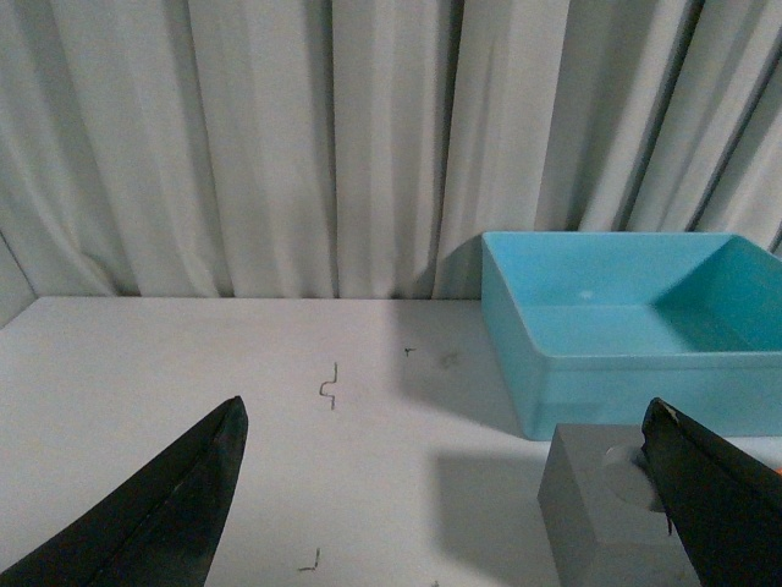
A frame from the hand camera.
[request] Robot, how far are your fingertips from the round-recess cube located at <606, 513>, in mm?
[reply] 233 mm.
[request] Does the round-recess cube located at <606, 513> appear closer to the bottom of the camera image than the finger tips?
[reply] Yes.
